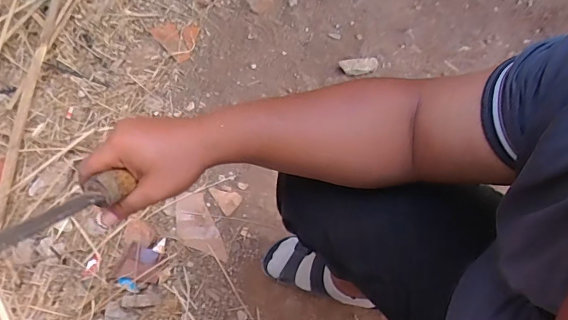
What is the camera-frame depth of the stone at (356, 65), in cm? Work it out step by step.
Opposite edges: (338, 66), (378, 63)
Actual span across the line of sight ≈ 10.5 cm
Span in the image = sqrt((378 - 338)^2 + (66 - 63)^2) = 40 px
Focal length ≈ 400 px
Depth = focal length * actual span / span in the image = 400 * 10.5 / 40 = 105.0 cm
